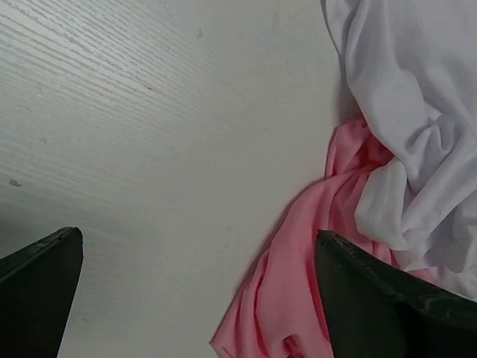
What direction, left or right, puts the gripper in line with the white cloth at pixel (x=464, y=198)?
Answer: Right.
Estimate the distance between the camera and the white cloth. (in centimeters)
Answer: 36.8 cm.
